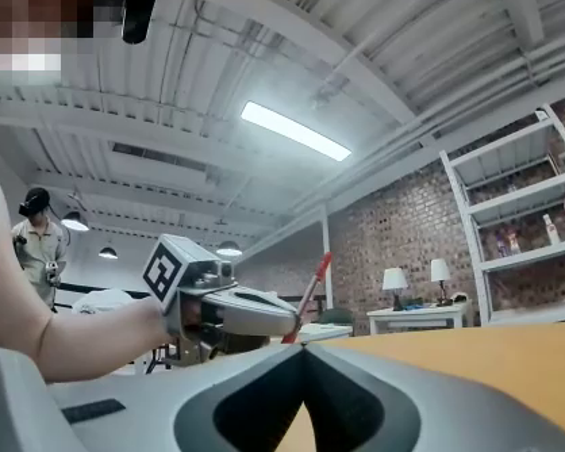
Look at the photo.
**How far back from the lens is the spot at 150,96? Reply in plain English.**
In this image, the depth of the spot at 150,96 is roughly 1.881 metres.

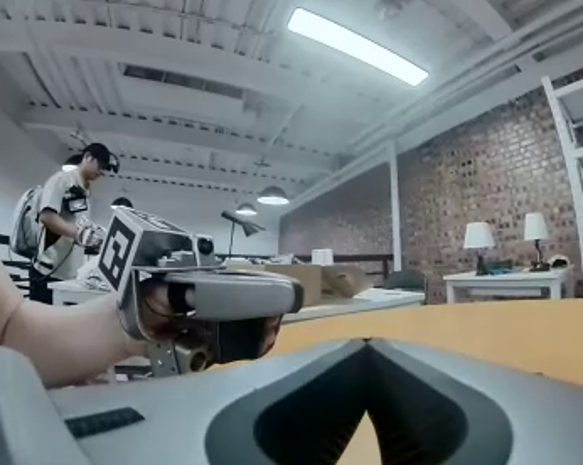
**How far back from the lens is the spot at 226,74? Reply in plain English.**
In this image, the depth of the spot at 226,74 is roughly 2.294 metres.

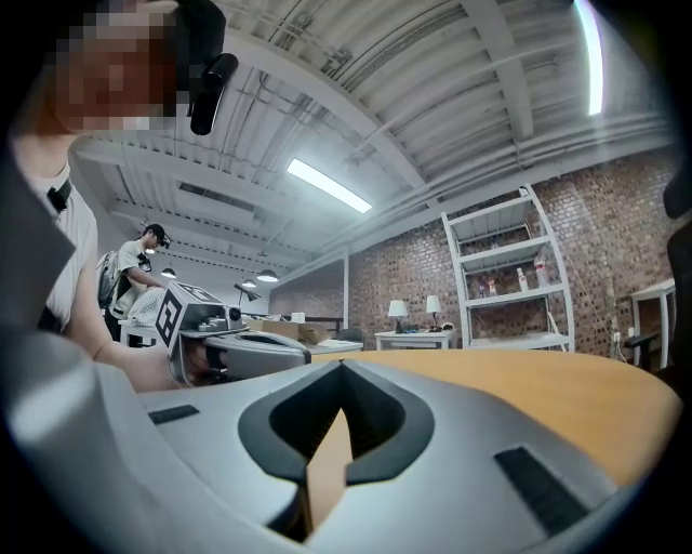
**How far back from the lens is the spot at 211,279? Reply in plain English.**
In this image, the depth of the spot at 211,279 is roughly 3.845 metres.

